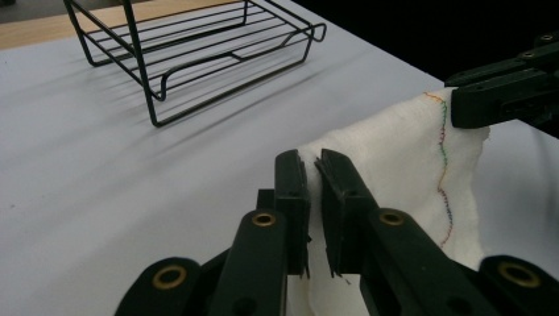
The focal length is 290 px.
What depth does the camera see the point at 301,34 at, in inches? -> That's 15.3 in.
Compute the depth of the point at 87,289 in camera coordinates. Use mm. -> Looks like 148 mm.
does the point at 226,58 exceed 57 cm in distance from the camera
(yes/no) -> no
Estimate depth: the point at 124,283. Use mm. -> 153 mm or so.
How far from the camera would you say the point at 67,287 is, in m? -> Somewhere near 0.147 m.
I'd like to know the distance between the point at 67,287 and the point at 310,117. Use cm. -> Straight line: 21.6 cm.
